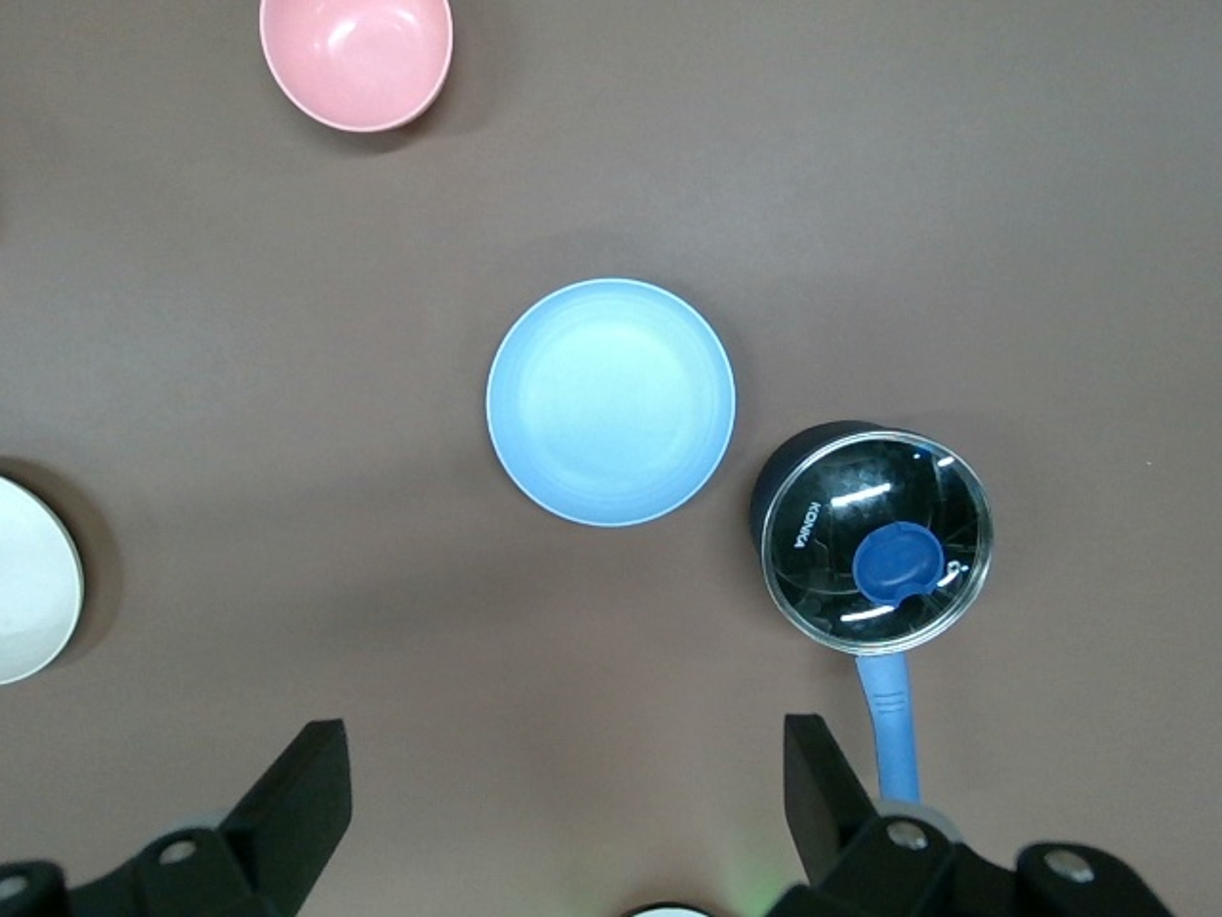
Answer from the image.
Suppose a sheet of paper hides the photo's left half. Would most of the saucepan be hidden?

no

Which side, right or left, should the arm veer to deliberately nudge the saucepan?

right

